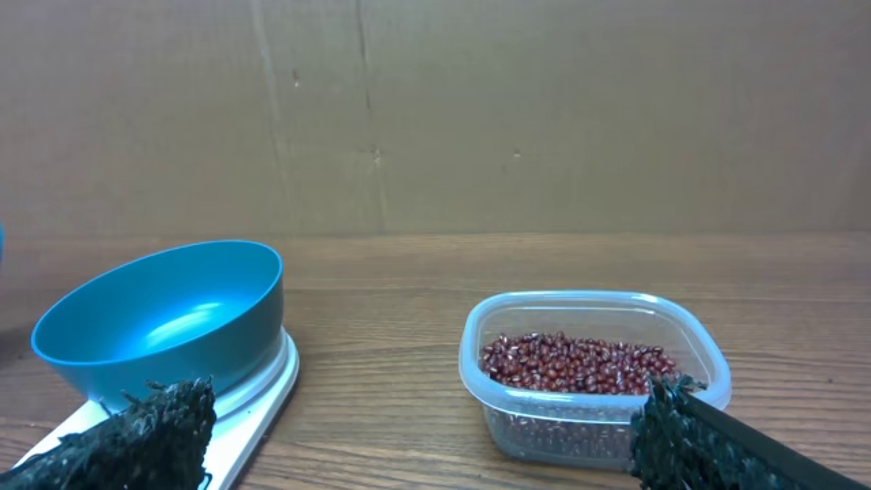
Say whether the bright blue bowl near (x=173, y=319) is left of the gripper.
Yes.
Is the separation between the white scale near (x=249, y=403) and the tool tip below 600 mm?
Yes.
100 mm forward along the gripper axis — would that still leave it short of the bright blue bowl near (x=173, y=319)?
Yes.
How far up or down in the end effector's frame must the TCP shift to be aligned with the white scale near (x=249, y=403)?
173 mm down.
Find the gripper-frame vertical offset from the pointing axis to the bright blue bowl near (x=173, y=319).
156 mm down.
